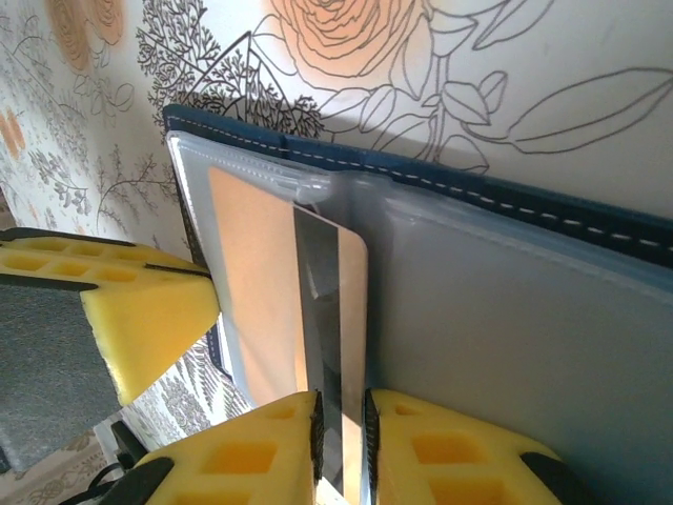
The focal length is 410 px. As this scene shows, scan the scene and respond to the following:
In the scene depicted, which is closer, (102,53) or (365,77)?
(365,77)

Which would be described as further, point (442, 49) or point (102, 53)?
point (102, 53)

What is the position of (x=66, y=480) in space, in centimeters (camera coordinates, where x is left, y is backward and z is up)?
(40.1, -59.8, -33.5)

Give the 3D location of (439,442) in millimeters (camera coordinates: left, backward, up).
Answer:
(-17, -71, -33)

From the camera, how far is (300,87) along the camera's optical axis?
8.8 centimetres

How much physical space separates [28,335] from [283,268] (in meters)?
0.069

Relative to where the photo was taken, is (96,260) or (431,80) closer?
(431,80)

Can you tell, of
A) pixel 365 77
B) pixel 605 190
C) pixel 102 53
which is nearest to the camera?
pixel 605 190

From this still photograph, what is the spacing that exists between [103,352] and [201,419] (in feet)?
0.425

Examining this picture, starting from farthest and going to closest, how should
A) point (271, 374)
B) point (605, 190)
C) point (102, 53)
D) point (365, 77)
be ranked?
point (102, 53) > point (271, 374) > point (365, 77) > point (605, 190)

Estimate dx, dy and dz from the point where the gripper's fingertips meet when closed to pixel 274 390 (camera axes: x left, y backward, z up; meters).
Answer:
(0.021, -0.033, -0.007)

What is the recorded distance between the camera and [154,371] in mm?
120

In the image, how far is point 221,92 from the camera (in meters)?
0.107

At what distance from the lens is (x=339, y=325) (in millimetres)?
84

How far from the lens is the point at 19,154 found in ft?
1.019

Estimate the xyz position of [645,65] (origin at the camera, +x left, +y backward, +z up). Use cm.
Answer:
(-3.6, -4.8, 2.2)

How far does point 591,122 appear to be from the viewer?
0.054m

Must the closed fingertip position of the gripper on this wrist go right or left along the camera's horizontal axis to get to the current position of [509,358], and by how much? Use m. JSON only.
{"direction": "right", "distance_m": 0.025}

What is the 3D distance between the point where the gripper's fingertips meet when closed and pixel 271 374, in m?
0.037

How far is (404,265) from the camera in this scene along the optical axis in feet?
0.235

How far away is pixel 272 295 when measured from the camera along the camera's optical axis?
10.4 centimetres

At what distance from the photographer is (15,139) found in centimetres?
30.2

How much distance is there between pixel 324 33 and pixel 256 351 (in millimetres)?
91

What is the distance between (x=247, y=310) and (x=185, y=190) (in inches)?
1.58

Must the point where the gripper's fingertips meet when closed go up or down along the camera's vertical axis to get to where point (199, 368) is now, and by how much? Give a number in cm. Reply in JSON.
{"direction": "down", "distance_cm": 2.0}

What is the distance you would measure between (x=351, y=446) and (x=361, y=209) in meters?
0.060
